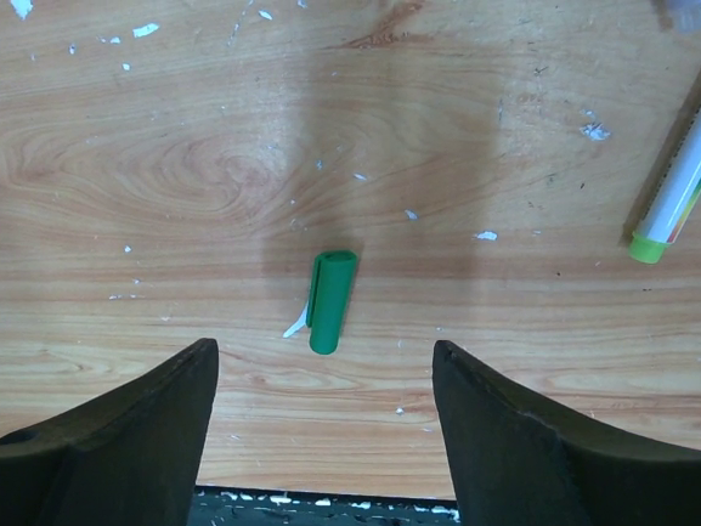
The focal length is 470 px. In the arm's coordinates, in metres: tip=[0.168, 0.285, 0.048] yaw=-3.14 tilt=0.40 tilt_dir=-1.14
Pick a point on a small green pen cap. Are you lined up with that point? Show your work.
Small green pen cap: pixel (335, 266)
Where the gripper would land: (322, 309)
Error right in the picture ≈ 0.005 m
Error up in the picture ≈ 0.017 m
Picture right, in the arm's axes = (cos(yaw), sin(yaw)) = (cos(-3.14), sin(-3.14)) = (-1.000, -0.002)
Picture up, in the arm's axes = (-sin(yaw), cos(yaw)) = (0.002, -1.000)
Move = error right · picture right + error up · picture up = 0.005 · (-1.000, -0.002) + 0.017 · (0.002, -1.000) = (-0.005, -0.017) m
New position = tip + move = (0.168, 0.285) + (-0.005, -0.017) = (0.163, 0.268) m
Length of the move = √((-0.005)² + (-0.017)²) = 0.018 m
Lined up (within 0.02 m)? 0.018 < 0.02, so yes
